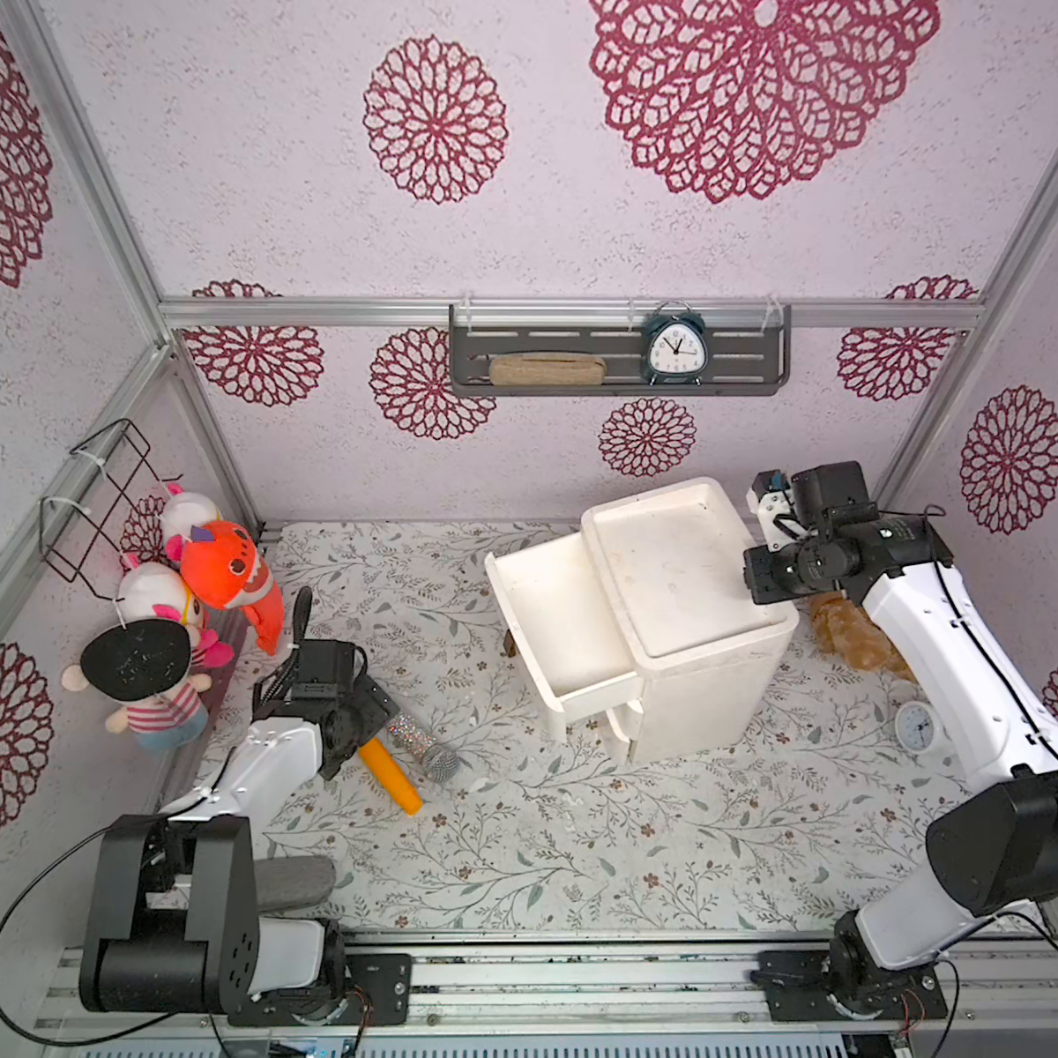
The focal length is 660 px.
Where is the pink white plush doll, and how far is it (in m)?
(159, 592), 0.874 m
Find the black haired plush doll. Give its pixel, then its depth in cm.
(142, 663), 77.7 cm
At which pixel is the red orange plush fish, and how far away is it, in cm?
(223, 568), 91.1 cm
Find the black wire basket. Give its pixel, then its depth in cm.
(85, 534), 77.3 cm
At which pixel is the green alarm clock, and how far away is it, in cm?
(676, 346), 91.5 cm
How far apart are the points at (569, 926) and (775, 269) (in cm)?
91.8
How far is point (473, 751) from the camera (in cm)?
94.7
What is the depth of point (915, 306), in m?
0.961
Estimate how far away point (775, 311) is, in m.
0.931
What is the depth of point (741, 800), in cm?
90.1
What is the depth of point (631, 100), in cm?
76.6
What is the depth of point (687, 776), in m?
0.927
